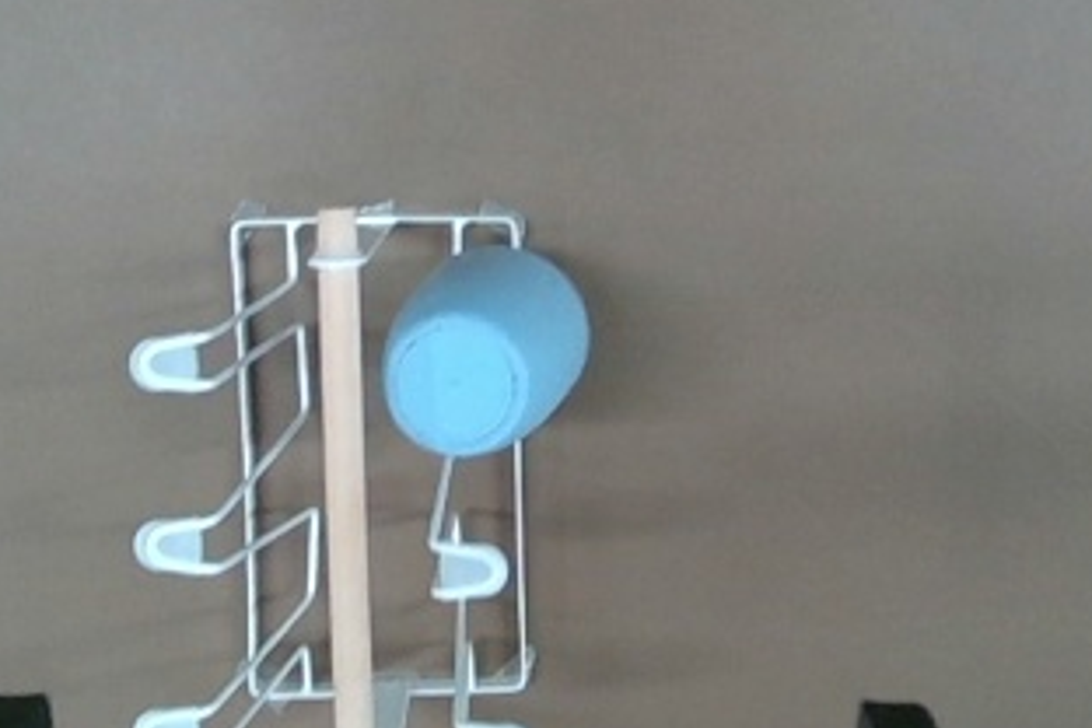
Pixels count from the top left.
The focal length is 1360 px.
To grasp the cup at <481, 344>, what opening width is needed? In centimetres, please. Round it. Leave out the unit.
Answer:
7
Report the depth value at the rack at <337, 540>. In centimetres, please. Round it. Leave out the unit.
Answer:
47
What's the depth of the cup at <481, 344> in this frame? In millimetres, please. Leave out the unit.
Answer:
480
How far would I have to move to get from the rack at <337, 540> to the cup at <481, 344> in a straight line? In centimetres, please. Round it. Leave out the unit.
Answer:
8
